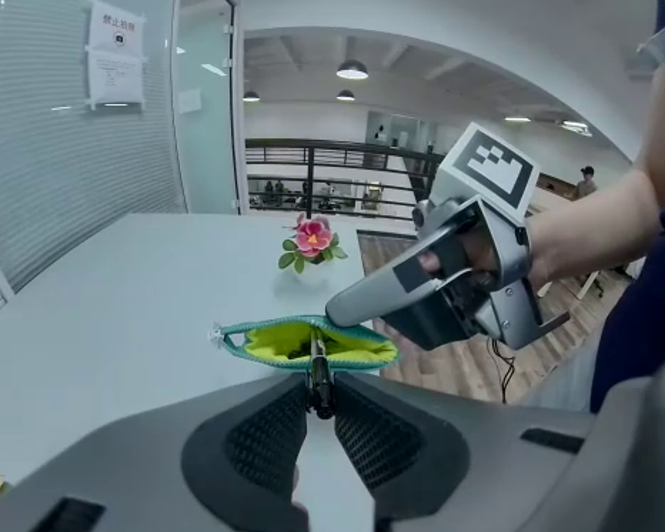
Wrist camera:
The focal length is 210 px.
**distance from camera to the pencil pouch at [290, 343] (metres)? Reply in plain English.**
It's 0.17 m away.

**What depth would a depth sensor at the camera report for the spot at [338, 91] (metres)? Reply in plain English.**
About 3.80 m from the camera.

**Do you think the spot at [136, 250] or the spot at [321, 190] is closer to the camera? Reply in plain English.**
The spot at [136, 250], it seems.

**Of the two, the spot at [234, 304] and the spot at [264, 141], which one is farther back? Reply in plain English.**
The spot at [264, 141] sits farther back.

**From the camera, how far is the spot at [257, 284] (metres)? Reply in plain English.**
The depth is 0.43 m.

